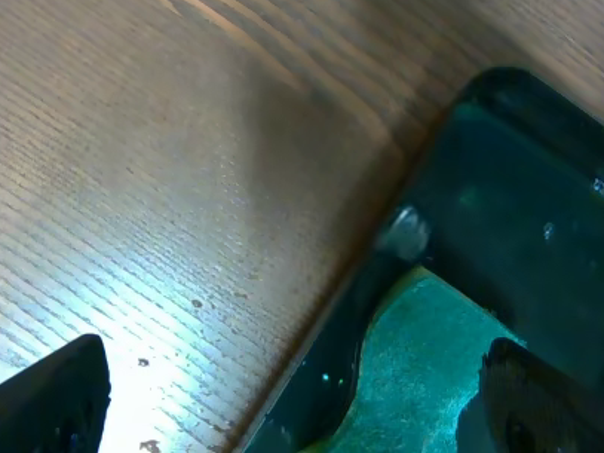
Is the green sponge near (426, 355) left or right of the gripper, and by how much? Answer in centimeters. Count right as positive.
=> 6.1
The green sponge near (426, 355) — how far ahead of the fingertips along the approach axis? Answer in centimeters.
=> 9.6
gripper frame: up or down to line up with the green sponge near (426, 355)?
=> down
